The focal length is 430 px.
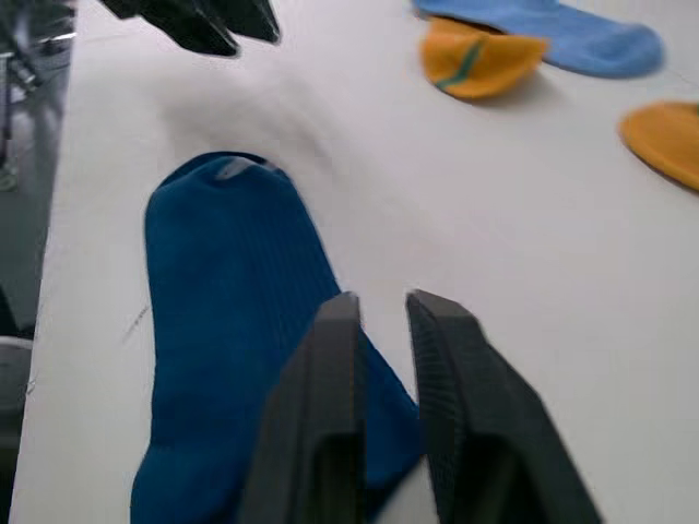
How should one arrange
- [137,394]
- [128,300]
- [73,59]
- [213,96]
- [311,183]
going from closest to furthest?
[137,394], [128,300], [311,183], [213,96], [73,59]

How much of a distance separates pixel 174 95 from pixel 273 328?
21.8 cm

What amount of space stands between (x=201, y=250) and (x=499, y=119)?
0.181m

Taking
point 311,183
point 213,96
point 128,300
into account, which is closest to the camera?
point 128,300

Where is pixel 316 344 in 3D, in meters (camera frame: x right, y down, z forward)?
(-0.005, 0.014, 0.074)

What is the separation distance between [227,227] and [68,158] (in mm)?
141

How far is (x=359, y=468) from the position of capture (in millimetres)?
63

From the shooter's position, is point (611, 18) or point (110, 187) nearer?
point (110, 187)

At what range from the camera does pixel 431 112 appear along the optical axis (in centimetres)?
25.5

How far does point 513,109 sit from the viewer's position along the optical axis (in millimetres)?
251

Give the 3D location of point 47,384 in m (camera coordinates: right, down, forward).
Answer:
(-0.116, 0.048, 0.164)

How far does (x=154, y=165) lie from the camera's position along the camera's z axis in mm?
249

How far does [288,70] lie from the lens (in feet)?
0.998

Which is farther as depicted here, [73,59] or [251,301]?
[73,59]

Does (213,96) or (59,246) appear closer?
(59,246)

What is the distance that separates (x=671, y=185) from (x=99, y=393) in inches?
10.66

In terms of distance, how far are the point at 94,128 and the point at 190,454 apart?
24.1cm

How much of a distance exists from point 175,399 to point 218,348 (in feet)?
0.075

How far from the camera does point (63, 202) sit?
236 millimetres

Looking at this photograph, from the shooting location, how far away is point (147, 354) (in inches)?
6.65

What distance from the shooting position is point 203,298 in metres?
0.178

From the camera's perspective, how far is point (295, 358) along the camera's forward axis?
0.235ft

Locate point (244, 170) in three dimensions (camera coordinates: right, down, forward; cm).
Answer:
(-5.4, -4.8, 22.4)
